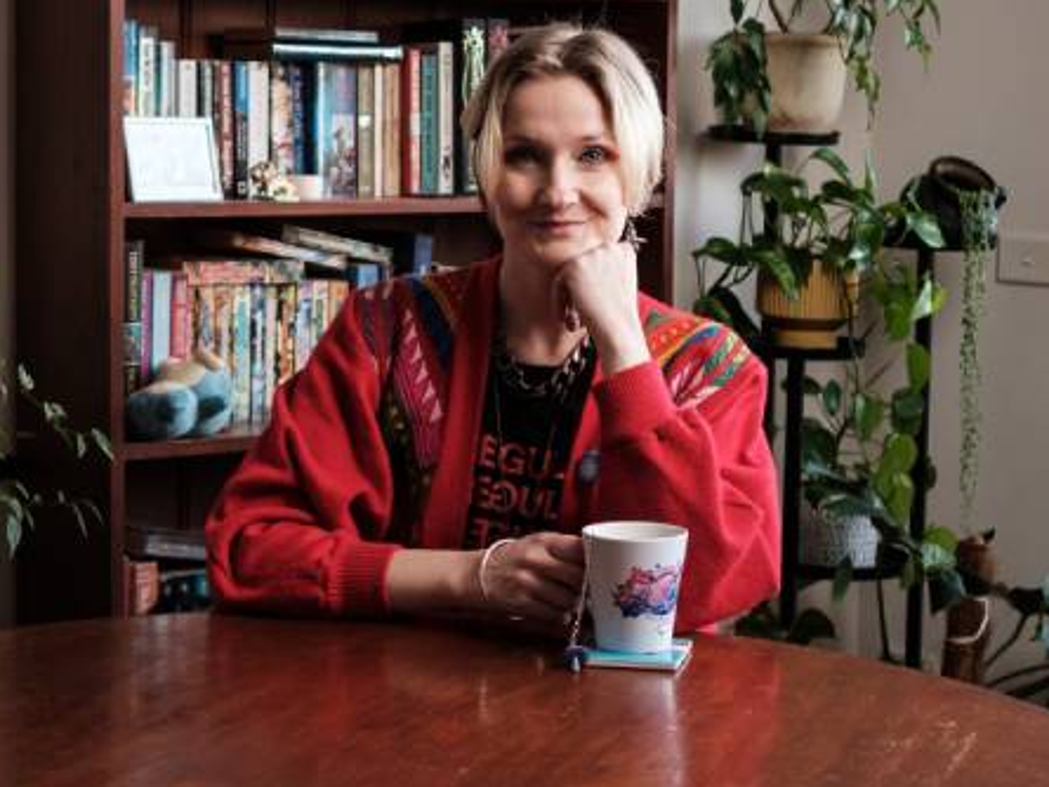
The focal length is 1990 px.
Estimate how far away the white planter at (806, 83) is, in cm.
360.2
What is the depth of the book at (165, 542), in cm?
299.2
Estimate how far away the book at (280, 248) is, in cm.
320.5
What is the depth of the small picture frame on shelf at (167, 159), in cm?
299.8
